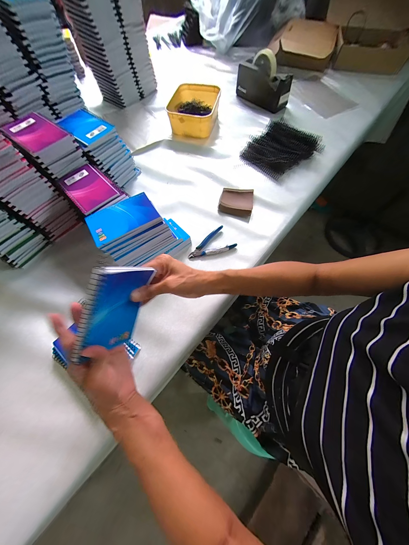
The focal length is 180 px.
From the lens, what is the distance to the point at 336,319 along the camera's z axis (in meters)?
0.273

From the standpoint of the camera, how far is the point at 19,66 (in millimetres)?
431

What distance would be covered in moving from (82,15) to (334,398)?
1.079 metres

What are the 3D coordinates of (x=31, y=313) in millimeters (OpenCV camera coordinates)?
(-368, 87, 384)

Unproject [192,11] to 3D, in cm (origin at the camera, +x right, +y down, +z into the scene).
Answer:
(-5.9, -124.2, 85.9)

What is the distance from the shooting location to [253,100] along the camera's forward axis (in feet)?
2.390

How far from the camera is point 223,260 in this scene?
1.427ft

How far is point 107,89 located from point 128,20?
20.5cm

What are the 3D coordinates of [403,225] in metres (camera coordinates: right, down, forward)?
(1.410, -0.333, 1.283)

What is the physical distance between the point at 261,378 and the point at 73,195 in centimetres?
56.4

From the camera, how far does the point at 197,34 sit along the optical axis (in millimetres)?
876

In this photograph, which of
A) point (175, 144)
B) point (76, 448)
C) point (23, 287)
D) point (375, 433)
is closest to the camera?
point (375, 433)

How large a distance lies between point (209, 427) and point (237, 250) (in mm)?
1078

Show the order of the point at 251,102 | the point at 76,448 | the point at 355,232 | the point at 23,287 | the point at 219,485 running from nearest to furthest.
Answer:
the point at 76,448, the point at 23,287, the point at 251,102, the point at 219,485, the point at 355,232

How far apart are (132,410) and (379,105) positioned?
4.244 ft

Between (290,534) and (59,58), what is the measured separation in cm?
181.1

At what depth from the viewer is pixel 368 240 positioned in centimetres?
141.5

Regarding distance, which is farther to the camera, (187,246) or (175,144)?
(175,144)

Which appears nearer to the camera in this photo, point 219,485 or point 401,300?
point 401,300

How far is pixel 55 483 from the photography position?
0.282m

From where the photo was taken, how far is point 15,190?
1.171 ft

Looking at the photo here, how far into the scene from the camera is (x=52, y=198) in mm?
409

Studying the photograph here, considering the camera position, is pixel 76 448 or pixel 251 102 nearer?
pixel 76 448
